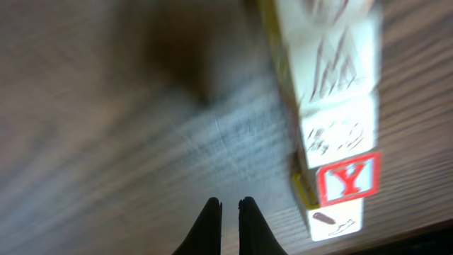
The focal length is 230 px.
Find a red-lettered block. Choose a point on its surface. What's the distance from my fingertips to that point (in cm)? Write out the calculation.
Where the fingertips would meet: at (225, 209), depth ≈ 9.5 cm
Red-lettered block: at (348, 178), depth ≈ 11.0 cm
Forward = object depth - fingertip depth = 11.0 - 9.5 = 1.5 cm
Right of the fingertips ≈ 5.9 cm
Down from the fingertips ≈ -1.0 cm
Distance = √(forward² + right² + down²) = √(1.5² + 5.9² + (-1.0)²) = 6.2 cm
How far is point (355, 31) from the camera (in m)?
0.075
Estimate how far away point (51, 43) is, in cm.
9.7
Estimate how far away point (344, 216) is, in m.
0.126
